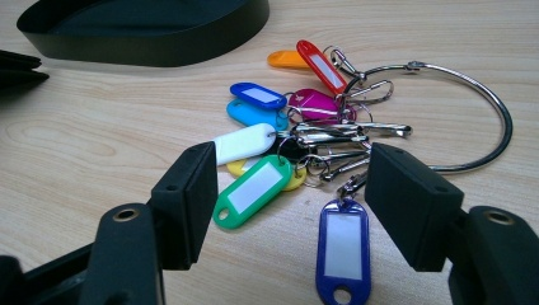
When the black tray at x=117, y=37 is moved to the green tag at x=249, y=193, does it go right or left in the photo?
Answer:
Right
Tell me whether the black tray at x=117, y=37 needs to go down or up in the image to reach the green tag at x=249, y=193.
Answer:
Down
depth check: moving the blue tag at x=343, y=259 to the black tray at x=117, y=37, does it go closer to the camera or farther from it?
Answer:
Farther
To put the black tray at x=117, y=37 where the blue tag at x=343, y=259 is, should it go right or left in the photo?
Answer:
Right
